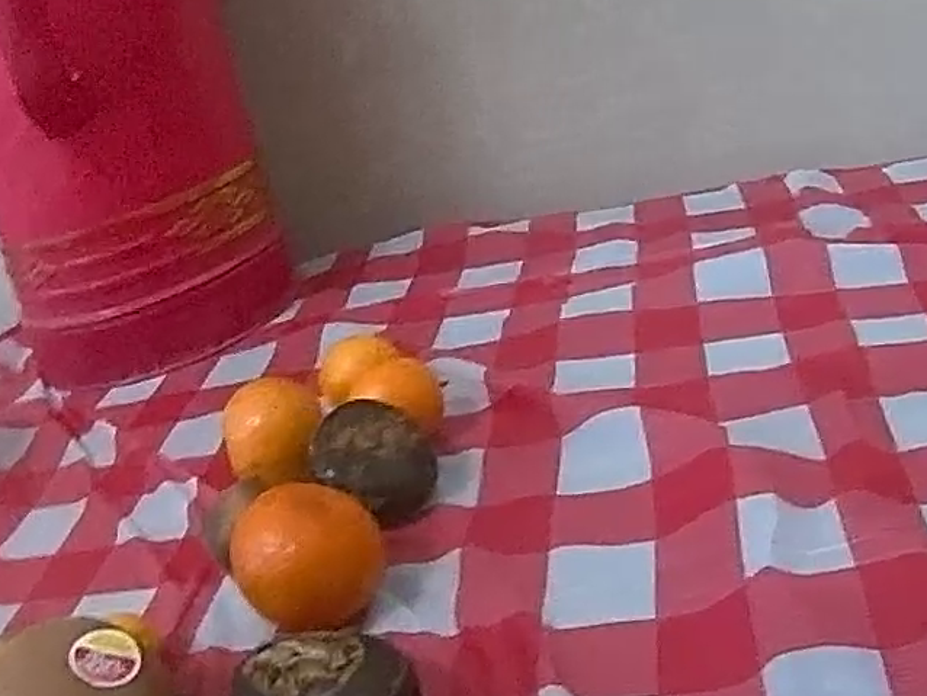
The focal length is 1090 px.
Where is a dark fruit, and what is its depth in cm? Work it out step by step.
Position in the image: (368, 446)
Edges: (321, 421), (432, 494)
Size in the image = sqrt((432 - 321)**2 + (494 - 421)**2) = 133 px
Actual size ~ 4.2 cm
Depth = focal length * actual size / size in the image = 1090 * 4.2 / 133 = 34.4 cm
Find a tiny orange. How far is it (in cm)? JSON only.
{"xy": [270, 420], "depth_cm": 34.3}
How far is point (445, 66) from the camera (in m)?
0.552
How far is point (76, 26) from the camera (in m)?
0.402
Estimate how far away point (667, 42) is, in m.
0.540
